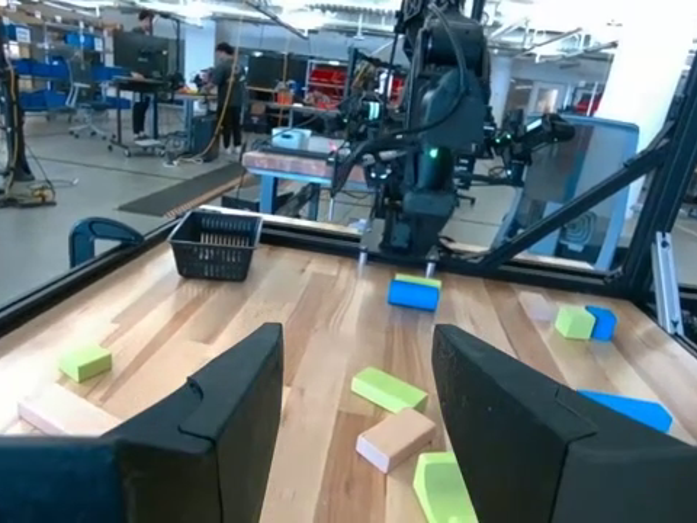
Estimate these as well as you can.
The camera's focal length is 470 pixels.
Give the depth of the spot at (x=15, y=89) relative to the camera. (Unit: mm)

3435 millimeters or so.

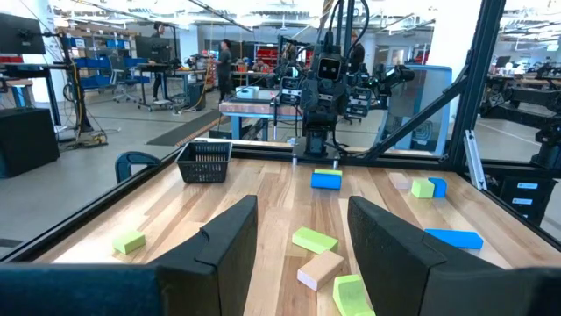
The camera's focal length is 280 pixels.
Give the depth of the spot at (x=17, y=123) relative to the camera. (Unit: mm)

2620 millimeters or so.

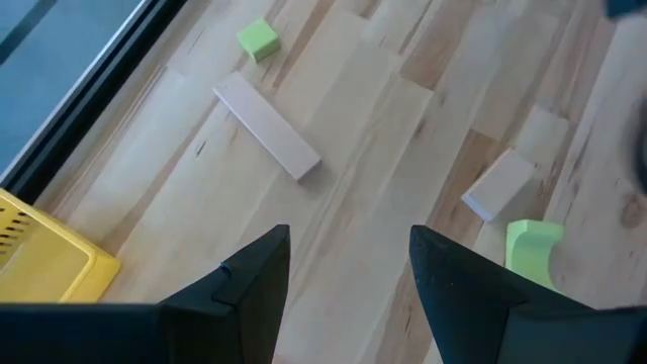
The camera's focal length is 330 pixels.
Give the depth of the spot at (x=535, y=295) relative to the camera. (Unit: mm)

64 millimeters or so.

